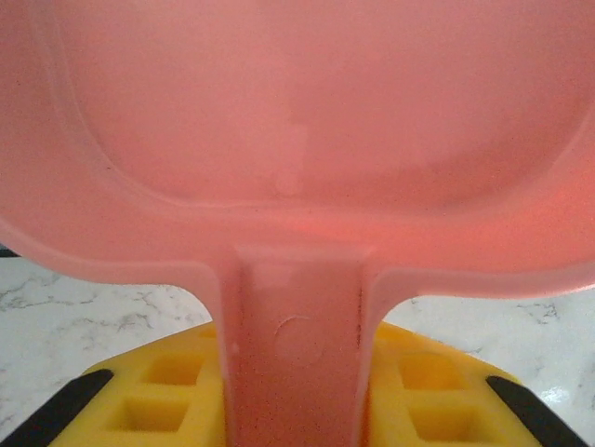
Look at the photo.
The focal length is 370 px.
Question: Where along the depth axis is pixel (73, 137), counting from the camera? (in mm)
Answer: 87

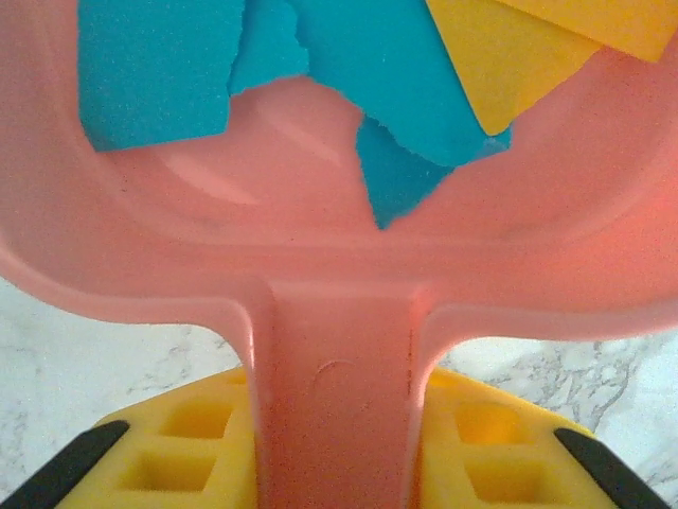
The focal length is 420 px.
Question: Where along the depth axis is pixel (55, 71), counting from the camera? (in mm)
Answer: 78

